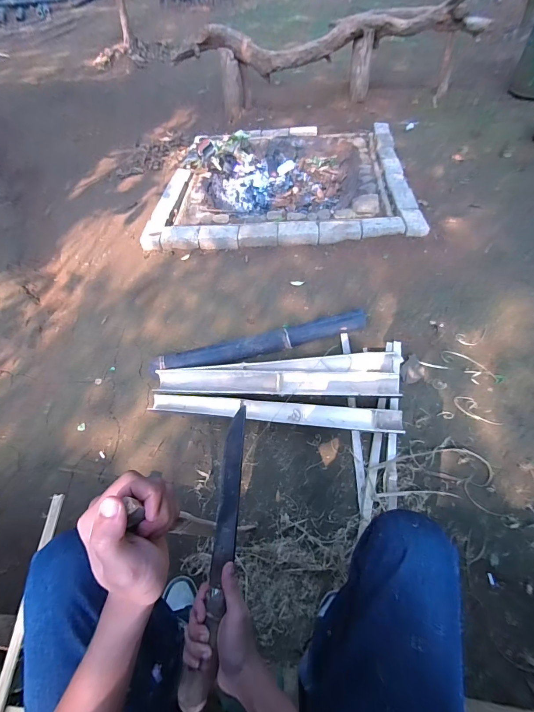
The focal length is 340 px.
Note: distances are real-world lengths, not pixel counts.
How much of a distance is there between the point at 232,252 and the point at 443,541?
172.0 cm

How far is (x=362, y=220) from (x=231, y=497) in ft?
5.78

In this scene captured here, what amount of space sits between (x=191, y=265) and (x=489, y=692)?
1.92 metres

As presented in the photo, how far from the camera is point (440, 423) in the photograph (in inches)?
46.71

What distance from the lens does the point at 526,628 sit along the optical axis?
2.717 ft

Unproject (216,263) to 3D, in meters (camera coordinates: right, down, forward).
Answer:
(-0.277, -0.499, 1.864)

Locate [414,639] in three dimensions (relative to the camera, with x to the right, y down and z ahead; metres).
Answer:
(0.164, 0.317, 0.376)

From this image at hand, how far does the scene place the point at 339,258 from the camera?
1.79m

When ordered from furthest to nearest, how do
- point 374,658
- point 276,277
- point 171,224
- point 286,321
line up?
point 171,224 → point 276,277 → point 286,321 → point 374,658

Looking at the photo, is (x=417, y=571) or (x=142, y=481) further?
(x=417, y=571)

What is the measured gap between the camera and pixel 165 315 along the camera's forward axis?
1.65m

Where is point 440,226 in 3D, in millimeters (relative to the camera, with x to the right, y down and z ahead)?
(968, -721, 1949)

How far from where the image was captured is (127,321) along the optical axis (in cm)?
164.2

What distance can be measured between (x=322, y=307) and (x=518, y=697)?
1336 millimetres

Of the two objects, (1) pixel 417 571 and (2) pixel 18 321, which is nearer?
(1) pixel 417 571

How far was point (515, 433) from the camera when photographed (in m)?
1.15

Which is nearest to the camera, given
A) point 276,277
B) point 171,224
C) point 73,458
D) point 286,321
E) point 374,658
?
point 374,658

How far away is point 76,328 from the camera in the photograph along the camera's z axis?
5.496 feet

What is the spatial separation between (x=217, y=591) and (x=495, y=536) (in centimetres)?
91.5

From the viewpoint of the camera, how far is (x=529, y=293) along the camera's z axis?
152.9 cm

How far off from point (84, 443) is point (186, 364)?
0.48 m

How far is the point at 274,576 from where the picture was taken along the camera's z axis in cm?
92.7
